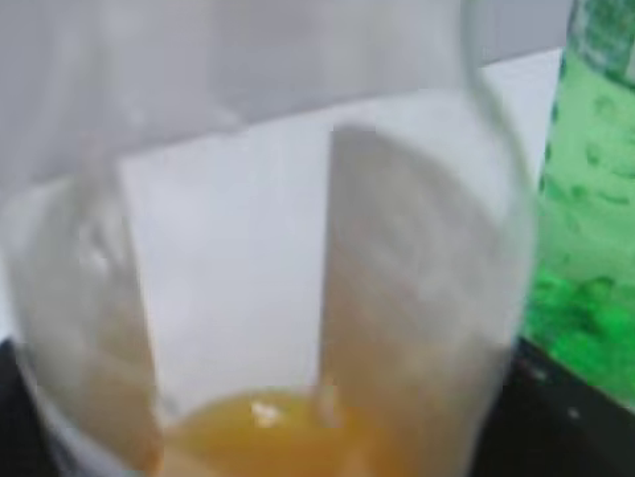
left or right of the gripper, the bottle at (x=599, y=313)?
right
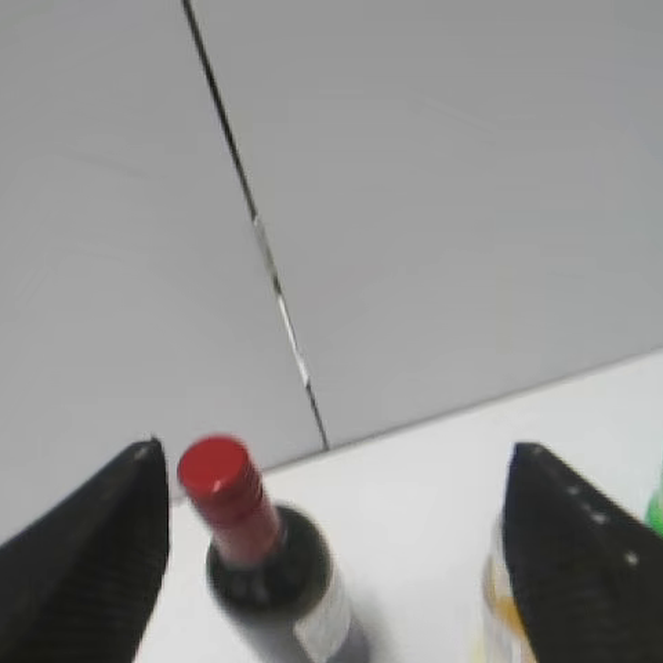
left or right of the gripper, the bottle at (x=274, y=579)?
left
